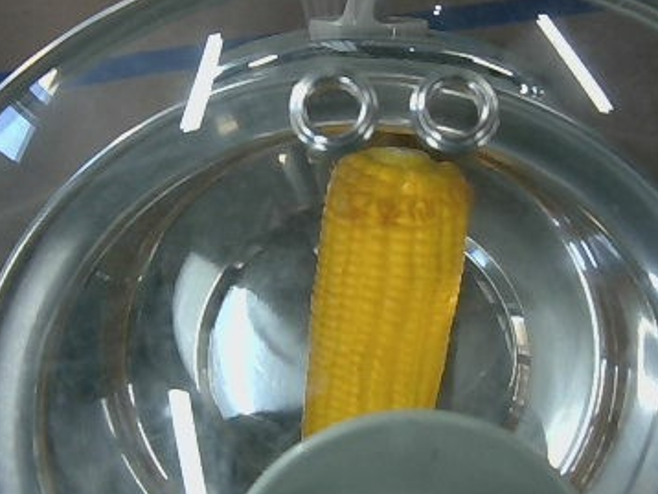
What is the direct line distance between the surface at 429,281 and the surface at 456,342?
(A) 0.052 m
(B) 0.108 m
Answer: (A) 0.052 m
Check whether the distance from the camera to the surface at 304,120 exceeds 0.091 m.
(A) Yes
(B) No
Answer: (A) Yes
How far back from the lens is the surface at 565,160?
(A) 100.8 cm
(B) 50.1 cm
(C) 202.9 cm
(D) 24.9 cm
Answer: (D) 24.9 cm
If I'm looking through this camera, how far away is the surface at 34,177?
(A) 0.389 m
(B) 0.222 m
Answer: (B) 0.222 m
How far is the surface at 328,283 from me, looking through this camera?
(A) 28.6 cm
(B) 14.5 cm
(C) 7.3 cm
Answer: (A) 28.6 cm
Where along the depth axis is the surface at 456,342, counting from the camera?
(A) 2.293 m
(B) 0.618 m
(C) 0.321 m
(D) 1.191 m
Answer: (C) 0.321 m
